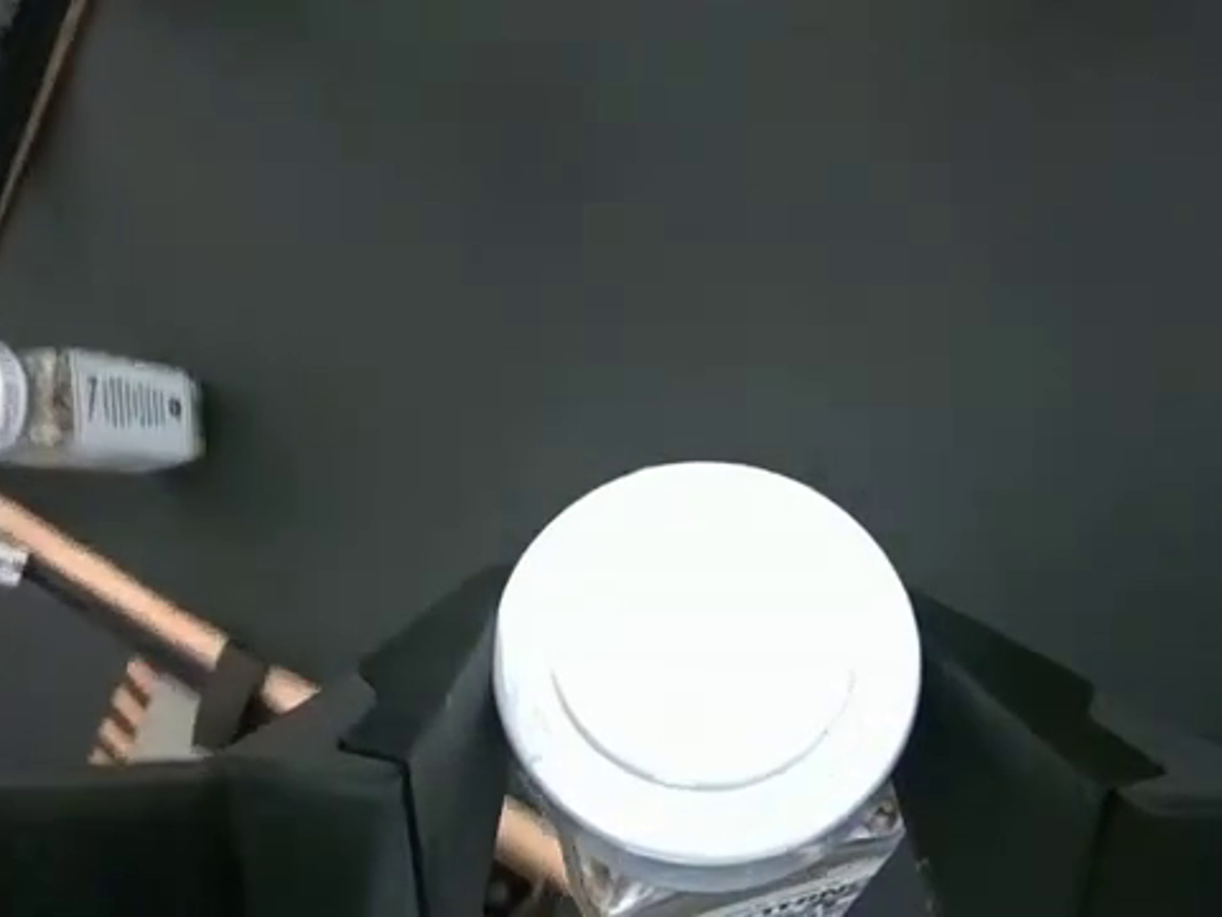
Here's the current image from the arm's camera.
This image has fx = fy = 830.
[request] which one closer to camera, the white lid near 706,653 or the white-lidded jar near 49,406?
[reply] The white lid.
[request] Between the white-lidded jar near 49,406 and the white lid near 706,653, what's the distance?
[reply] Approx. 35 cm.
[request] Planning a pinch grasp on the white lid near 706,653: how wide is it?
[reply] Approx. 4 cm.
